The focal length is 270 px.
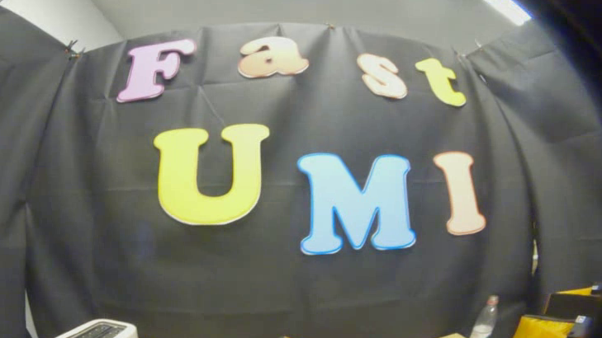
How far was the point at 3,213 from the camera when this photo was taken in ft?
1.443

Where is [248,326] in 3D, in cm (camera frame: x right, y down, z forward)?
(-12.7, 52.3, 64.0)

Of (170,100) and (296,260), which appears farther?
(170,100)

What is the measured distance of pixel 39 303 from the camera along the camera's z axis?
0.462 metres

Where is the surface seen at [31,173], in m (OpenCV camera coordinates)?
(-1.009, -0.044, 0.623)

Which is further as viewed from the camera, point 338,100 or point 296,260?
point 338,100

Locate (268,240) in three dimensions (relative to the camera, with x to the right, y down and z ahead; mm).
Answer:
(-89, 234, 733)

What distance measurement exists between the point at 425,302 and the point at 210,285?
73.1cm

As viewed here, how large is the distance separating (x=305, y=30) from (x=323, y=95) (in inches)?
19.59

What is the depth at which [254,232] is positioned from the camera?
28.82 inches

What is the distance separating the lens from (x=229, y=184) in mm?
778

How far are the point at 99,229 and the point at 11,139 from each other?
577 millimetres

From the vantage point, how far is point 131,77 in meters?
0.888

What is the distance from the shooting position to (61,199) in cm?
62.9

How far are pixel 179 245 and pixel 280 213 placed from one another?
12.60 inches

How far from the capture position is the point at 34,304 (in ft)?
1.481

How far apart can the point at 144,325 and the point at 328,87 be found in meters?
1.139

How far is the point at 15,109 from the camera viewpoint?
55.3cm

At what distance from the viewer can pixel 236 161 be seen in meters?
0.797

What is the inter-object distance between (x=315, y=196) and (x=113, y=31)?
261.3 centimetres
